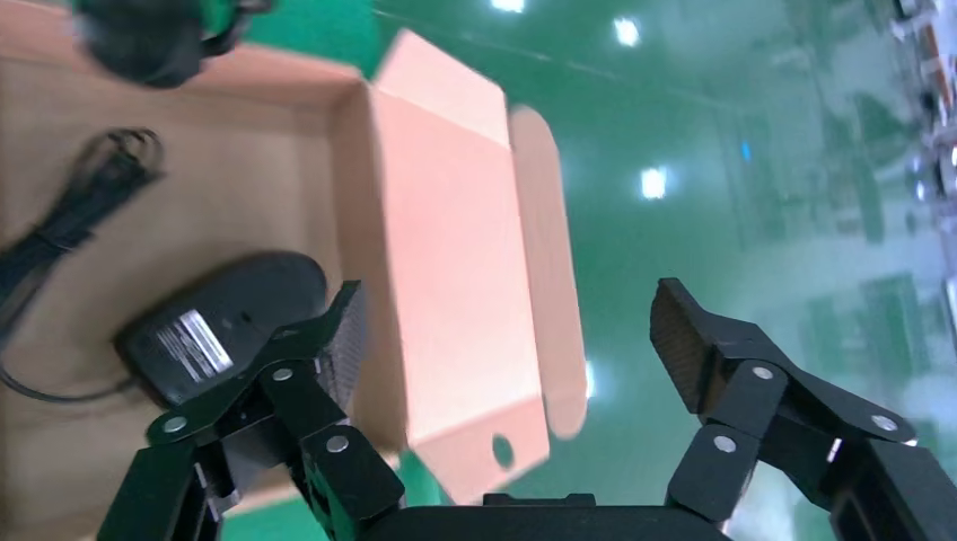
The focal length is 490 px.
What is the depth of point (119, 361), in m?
0.246
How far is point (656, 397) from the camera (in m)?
0.513
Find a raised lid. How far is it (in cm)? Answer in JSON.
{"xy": [451, 249], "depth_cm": 35.3}
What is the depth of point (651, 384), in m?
0.514
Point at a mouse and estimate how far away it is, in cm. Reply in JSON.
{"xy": [219, 327], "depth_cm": 23.9}
